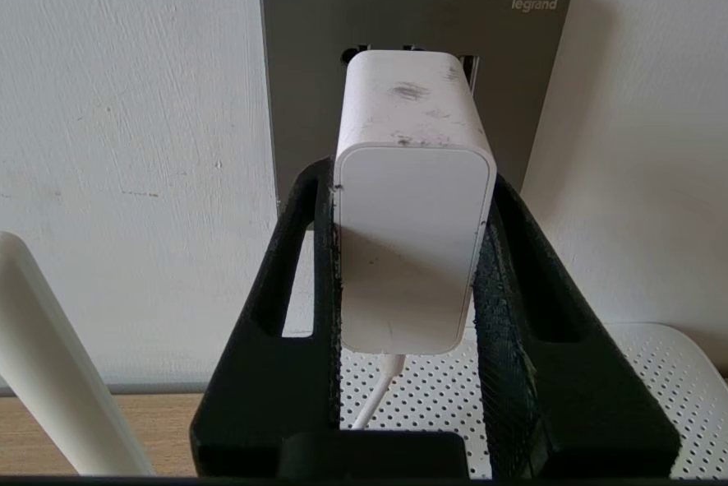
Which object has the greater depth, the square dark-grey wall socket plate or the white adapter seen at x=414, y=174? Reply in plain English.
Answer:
For the square dark-grey wall socket plate versus the white adapter seen at x=414, y=174, the deeper object is the square dark-grey wall socket plate.
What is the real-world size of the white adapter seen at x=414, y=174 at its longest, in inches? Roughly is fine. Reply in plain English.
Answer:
The physical length of the white adapter seen at x=414, y=174 comes to roughly 3 inches.
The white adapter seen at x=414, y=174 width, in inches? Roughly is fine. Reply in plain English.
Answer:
Edge to edge, the white adapter seen at x=414, y=174 spans 1 inch.
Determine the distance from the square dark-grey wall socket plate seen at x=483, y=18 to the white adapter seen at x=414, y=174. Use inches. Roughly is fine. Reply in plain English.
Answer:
Measured point to point, the square dark-grey wall socket plate seen at x=483, y=18 and the white adapter seen at x=414, y=174 are 3 inches apart.
